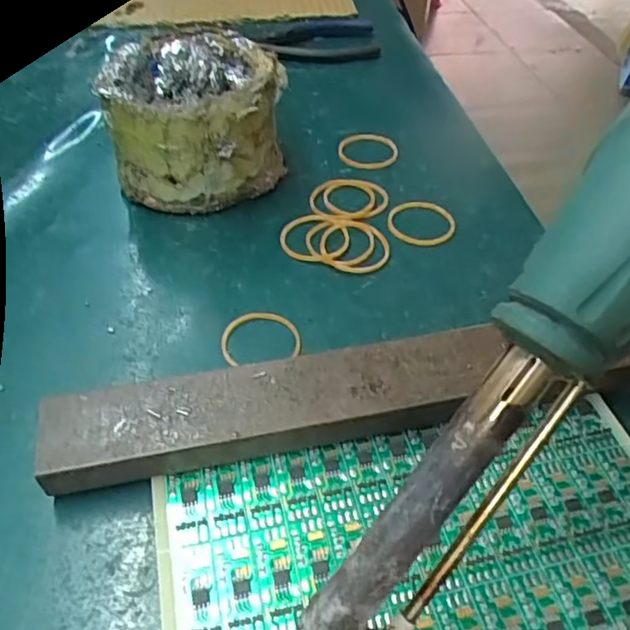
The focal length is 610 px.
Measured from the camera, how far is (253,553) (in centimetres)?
18.9

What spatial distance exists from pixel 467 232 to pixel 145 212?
160 millimetres

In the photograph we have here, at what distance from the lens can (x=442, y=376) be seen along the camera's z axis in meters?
0.215

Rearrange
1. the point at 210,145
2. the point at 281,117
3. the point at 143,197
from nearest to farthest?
the point at 210,145 → the point at 143,197 → the point at 281,117

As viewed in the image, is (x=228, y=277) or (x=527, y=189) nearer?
(x=228, y=277)

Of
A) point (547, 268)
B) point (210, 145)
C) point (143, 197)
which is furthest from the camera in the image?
point (143, 197)

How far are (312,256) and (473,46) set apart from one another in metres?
2.285

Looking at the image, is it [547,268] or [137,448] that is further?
[137,448]

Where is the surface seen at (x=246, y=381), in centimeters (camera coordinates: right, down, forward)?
(-2.4, 2.3, 21.1)

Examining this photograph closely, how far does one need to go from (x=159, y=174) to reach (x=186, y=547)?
174 mm

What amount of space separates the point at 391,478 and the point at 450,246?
0.129 metres

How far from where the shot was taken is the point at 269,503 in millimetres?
200

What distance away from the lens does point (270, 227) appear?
299 millimetres

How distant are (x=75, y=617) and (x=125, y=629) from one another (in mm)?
16

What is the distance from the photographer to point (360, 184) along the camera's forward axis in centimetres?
32.5

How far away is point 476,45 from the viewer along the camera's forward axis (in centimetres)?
228.9

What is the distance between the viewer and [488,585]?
7.17 inches

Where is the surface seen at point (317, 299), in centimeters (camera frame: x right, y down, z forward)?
(0.1, -0.7, 26.7)

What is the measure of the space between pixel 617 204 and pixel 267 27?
15.22 inches

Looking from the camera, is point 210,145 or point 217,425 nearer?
point 217,425

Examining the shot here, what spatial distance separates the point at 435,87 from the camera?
1.322 ft

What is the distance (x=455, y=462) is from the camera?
13.6cm

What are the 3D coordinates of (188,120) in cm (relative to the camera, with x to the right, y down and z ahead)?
(-5.5, -8.5, 26.8)
